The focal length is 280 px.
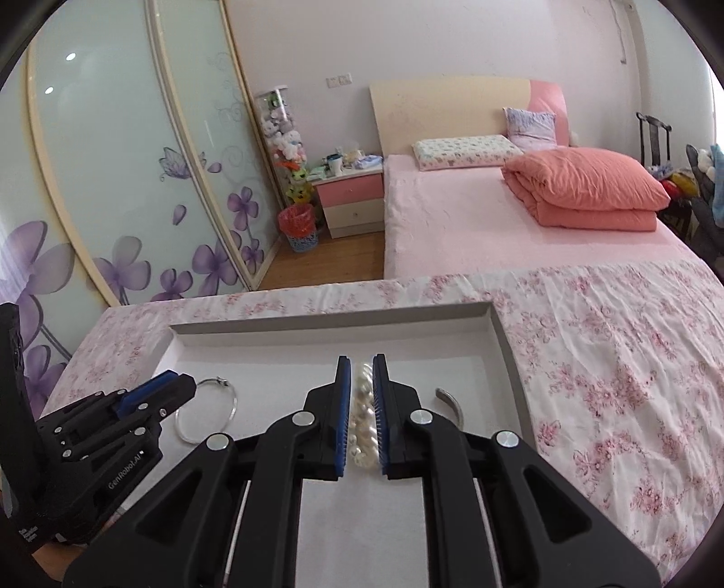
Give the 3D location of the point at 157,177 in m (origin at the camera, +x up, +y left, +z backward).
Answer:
(0.532, 0.928, -0.938)

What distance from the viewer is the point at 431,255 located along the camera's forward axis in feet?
2.81

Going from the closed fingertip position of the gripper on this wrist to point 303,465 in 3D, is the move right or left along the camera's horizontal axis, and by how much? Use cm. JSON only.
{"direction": "left", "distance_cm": 1.7}

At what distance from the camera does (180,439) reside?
0.18 m

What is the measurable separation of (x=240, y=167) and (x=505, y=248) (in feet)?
5.37

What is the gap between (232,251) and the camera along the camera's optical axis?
1499 mm

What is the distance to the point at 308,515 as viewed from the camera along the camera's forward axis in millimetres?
131

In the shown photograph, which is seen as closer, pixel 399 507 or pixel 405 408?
pixel 405 408

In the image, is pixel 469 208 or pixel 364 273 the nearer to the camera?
pixel 469 208

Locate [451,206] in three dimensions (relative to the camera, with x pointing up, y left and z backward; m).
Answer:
(0.360, -0.375, -1.077)

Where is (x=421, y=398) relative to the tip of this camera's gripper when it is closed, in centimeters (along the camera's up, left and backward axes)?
(-3.7, -4.1, -5.4)

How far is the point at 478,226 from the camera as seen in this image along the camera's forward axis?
0.93 meters

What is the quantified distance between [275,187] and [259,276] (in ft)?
2.58

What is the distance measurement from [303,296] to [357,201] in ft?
5.26

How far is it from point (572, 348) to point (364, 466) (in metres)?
0.19

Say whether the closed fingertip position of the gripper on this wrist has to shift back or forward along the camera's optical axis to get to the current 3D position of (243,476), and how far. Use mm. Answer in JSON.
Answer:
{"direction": "back", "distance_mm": 66}

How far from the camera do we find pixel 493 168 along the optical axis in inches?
53.11

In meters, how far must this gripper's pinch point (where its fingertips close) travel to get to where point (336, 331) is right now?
0.10

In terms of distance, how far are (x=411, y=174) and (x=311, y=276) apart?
0.84 metres

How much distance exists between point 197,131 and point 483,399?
5.508ft

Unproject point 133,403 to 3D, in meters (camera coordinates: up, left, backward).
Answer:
(-0.066, 0.137, -0.116)

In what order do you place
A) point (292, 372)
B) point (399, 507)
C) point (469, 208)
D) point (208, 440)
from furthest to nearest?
1. point (469, 208)
2. point (292, 372)
3. point (399, 507)
4. point (208, 440)

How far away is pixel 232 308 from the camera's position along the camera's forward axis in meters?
0.32

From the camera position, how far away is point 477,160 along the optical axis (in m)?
1.37

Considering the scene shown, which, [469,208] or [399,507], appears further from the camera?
[469,208]

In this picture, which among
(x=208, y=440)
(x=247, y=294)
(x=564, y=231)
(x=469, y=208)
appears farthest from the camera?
(x=469, y=208)

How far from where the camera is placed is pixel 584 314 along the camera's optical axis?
0.656 feet
